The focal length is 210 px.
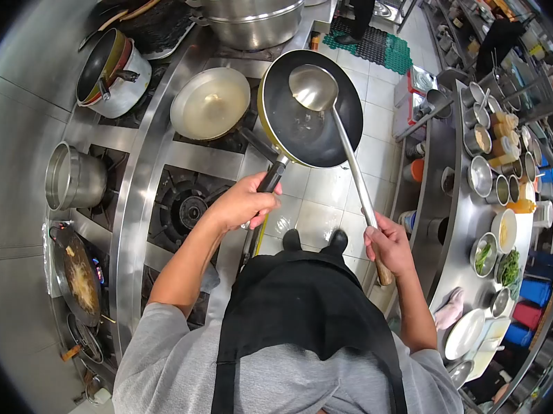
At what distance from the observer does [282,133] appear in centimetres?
46.9

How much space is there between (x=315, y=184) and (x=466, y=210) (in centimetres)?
97.1

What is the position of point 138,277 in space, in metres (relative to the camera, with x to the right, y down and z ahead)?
(-0.559, 0.288, 0.691)

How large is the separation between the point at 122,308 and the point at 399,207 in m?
1.581

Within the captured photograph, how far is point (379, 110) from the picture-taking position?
1.379m

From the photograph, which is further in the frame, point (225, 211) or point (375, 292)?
point (375, 292)

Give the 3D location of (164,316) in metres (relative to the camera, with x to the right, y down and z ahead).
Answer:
(-0.185, 0.181, 0.281)

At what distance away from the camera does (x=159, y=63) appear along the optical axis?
610 millimetres

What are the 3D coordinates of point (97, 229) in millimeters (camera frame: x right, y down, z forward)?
(-669, 90, 582)

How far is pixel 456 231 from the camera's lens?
0.562 m

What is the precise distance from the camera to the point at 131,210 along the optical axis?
2.167 feet

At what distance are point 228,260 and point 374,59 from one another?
1.925m

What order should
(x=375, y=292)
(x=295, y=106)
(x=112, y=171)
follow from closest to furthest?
(x=295, y=106)
(x=112, y=171)
(x=375, y=292)

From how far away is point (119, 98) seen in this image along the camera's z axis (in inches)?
20.25

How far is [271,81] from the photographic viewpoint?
1.421 ft

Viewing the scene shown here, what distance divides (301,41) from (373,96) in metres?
0.973

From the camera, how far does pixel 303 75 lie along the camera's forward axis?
1.383 ft

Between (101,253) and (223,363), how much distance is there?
0.719 metres

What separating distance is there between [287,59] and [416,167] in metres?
1.085

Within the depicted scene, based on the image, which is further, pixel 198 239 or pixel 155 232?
pixel 155 232

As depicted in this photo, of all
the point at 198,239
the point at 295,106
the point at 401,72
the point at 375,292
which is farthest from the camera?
the point at 401,72

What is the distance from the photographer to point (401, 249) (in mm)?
354
